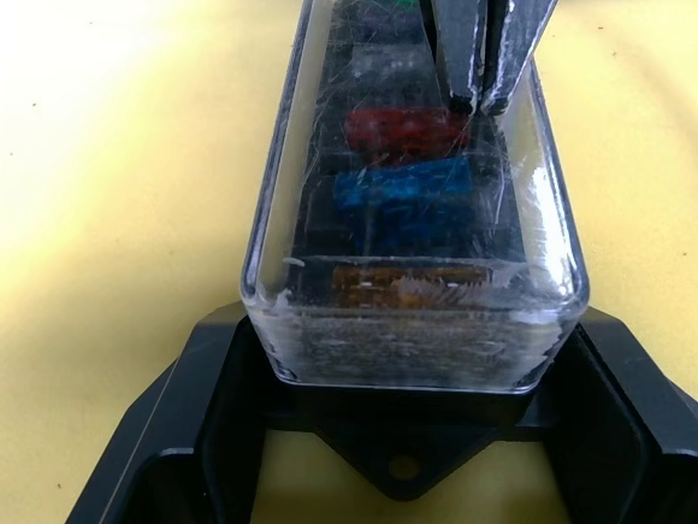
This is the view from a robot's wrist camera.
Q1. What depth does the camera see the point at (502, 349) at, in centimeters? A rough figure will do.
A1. 6 cm

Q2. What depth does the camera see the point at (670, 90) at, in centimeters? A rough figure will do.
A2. 13 cm

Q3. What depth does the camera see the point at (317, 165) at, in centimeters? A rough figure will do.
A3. 7 cm

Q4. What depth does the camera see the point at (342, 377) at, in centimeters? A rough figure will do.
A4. 7 cm

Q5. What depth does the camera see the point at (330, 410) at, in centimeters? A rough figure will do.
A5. 7 cm

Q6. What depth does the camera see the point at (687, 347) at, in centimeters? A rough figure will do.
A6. 9 cm

